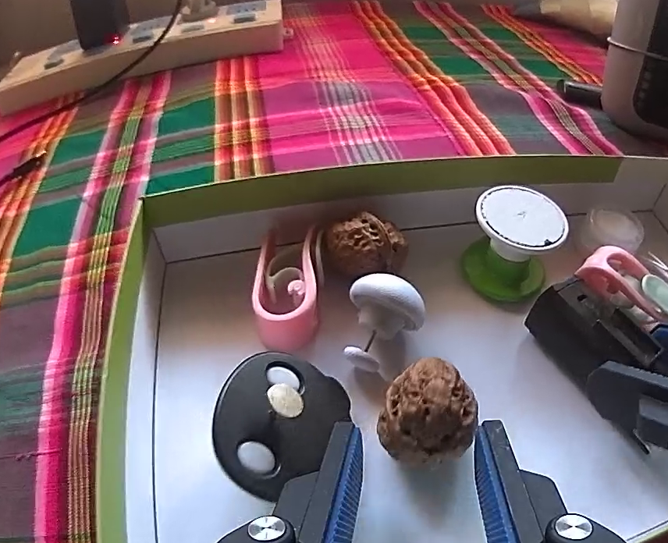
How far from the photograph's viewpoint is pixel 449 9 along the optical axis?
0.44 meters

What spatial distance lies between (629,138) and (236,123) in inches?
9.67

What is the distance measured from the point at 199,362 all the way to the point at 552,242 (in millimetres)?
127

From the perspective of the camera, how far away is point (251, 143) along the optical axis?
251 mm

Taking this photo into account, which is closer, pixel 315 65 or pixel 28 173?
pixel 28 173

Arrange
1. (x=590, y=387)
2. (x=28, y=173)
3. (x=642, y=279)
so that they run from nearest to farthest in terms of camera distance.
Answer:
(x=590, y=387), (x=642, y=279), (x=28, y=173)

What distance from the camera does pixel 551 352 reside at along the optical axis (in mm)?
155

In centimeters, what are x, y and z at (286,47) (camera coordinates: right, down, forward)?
(-4.3, -17.8, 35.4)

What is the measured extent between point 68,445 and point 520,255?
173 mm

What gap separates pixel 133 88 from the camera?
0.32m

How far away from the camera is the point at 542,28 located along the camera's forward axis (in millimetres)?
414

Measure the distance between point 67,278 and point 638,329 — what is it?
0.752 ft

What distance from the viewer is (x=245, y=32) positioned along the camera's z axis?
1.091ft

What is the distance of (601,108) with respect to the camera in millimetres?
285

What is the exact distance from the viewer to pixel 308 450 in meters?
0.12

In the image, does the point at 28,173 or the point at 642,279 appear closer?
the point at 642,279

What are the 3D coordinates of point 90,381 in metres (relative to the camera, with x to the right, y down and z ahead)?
(-0.090, 0.038, 0.157)
